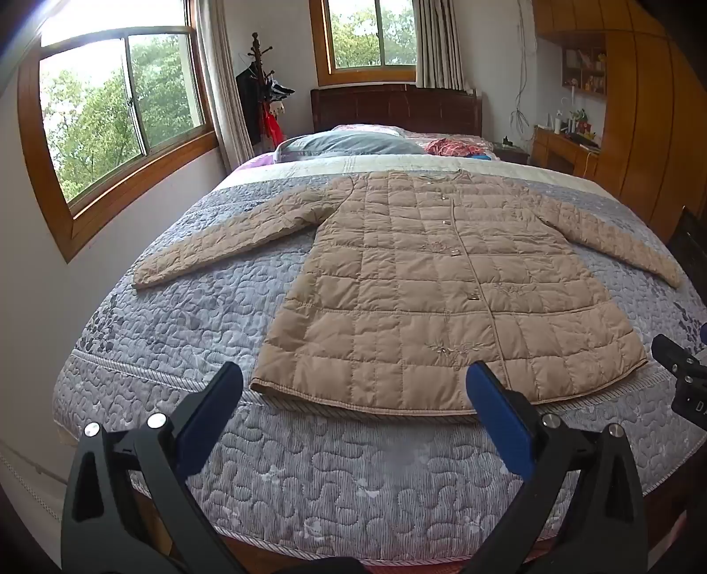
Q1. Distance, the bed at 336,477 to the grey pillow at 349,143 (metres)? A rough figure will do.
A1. 1.20

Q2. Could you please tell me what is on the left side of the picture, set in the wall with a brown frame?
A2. A window

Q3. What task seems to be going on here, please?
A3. The robot seems to be about to fold a jacket laid out on a bed.

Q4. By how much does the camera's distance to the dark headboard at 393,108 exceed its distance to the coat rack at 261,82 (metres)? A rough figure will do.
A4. 0.56

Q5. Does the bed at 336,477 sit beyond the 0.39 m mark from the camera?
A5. Nope.

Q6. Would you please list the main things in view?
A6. Bed, quilted jacket, windows, curtains, coat rack, wooden cabinets, robot grippers

